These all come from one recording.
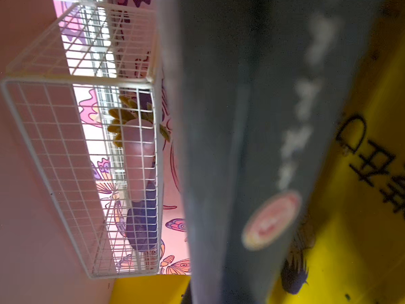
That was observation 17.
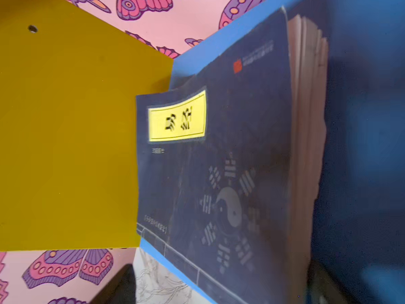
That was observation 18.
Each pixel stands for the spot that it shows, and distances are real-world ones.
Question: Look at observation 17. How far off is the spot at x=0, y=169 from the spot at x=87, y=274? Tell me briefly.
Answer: Roughly 18.8 cm.

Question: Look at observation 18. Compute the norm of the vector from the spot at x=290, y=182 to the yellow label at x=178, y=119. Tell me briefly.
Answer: Best guess: 11.0 cm.

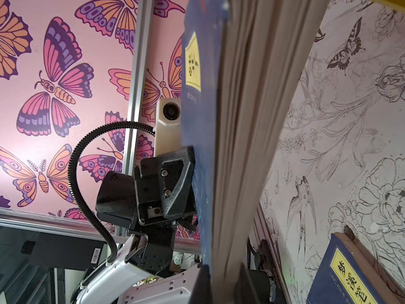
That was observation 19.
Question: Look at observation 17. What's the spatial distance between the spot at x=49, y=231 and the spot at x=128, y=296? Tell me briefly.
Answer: Around 27.7 cm, point to point.

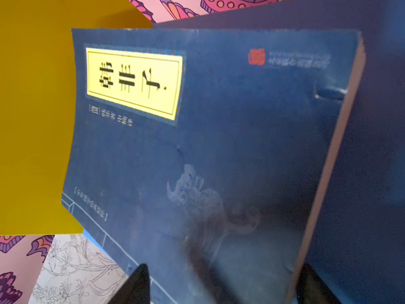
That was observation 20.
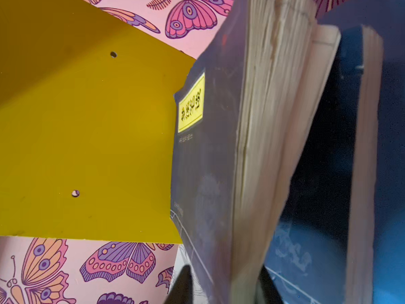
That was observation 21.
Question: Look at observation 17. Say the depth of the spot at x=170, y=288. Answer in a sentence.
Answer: It's about 44.4 cm away.

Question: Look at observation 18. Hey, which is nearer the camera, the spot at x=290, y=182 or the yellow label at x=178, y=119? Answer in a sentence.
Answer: That would be the spot at x=290, y=182.

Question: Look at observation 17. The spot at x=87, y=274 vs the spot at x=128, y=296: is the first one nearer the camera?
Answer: Yes

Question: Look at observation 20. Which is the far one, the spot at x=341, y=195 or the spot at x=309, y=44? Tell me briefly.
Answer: The spot at x=341, y=195, by depth.

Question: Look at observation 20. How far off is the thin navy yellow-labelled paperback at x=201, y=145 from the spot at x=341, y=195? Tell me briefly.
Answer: Around 7.0 cm, point to point.

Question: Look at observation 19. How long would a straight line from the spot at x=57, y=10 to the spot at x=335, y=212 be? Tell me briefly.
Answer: Somewhere around 70.1 cm.

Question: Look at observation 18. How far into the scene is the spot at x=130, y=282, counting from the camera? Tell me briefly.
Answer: 9.4 cm from the camera.

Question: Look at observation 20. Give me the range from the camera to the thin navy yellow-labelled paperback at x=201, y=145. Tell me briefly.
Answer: 10.9 cm from the camera.

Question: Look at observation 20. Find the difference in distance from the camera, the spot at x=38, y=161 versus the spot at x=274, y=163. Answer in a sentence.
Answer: The gap is 9.8 cm.

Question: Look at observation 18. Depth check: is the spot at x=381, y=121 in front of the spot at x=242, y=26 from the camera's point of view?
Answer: Yes

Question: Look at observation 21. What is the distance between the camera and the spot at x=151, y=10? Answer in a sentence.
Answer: The depth is 40.7 cm.

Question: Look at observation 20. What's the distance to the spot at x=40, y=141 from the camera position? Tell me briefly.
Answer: Depth: 18.2 cm.

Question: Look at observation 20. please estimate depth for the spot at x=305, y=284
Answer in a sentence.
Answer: It's about 8.1 cm away.

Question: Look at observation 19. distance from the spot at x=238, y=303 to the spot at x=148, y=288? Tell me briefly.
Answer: approx 47.0 cm

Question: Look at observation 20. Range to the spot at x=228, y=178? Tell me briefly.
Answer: Around 9.9 cm.

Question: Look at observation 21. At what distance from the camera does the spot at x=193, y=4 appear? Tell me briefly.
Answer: Around 36.3 cm.

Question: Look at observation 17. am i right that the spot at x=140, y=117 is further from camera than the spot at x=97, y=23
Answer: No

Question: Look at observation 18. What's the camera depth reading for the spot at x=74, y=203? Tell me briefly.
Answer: Close to 21.4 cm.

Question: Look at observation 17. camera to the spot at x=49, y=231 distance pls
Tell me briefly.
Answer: Around 21.6 cm.

